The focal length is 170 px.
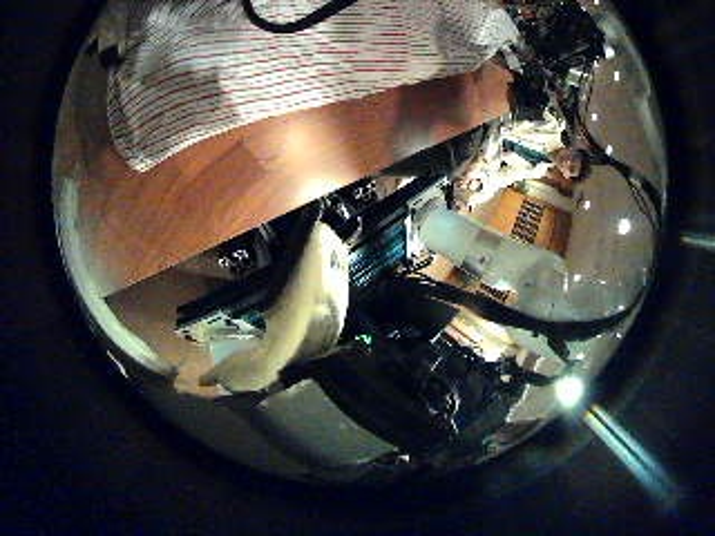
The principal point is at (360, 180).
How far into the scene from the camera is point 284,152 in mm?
110

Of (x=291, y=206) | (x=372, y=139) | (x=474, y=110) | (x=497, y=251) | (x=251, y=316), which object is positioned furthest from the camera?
(x=474, y=110)

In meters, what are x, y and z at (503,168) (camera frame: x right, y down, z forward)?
(0.897, -0.076, 0.850)

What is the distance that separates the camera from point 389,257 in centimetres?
33.2

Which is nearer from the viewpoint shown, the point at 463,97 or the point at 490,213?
the point at 463,97

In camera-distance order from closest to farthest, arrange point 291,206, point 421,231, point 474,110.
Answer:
point 291,206, point 474,110, point 421,231

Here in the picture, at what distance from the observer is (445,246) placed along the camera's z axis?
0.281 meters

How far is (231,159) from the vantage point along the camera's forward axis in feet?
0.297

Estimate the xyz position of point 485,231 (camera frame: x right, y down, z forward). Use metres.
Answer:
(0.223, 0.089, 0.249)

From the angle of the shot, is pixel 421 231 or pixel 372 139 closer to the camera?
pixel 372 139

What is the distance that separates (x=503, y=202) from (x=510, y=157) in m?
4.890

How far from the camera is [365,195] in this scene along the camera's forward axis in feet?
0.972

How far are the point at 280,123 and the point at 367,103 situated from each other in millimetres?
72

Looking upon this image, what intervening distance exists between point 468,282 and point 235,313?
15.721ft

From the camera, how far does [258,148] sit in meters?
0.099

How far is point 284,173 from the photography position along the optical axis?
114 millimetres

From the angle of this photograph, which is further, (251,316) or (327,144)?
(251,316)

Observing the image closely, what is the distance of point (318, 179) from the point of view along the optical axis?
0.433ft

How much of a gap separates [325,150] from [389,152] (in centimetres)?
6.9

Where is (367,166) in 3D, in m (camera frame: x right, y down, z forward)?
(0.007, -0.013, 0.155)

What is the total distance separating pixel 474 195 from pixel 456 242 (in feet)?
2.252

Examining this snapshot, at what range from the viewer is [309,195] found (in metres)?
0.131

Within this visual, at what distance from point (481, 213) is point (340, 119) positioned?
14.299 ft
